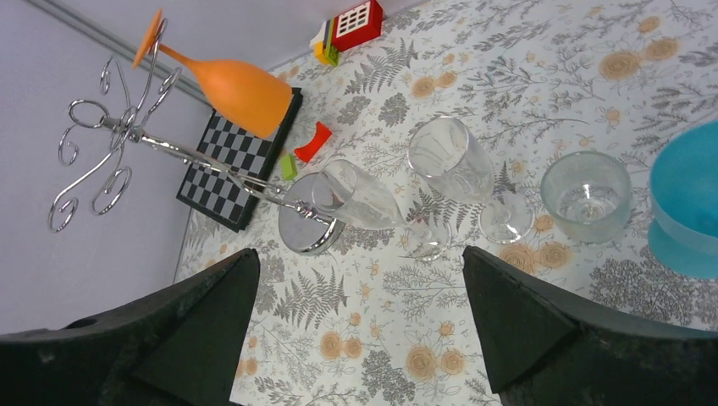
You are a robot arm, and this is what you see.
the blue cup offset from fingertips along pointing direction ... 95 mm.
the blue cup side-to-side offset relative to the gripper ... 220 mm right.
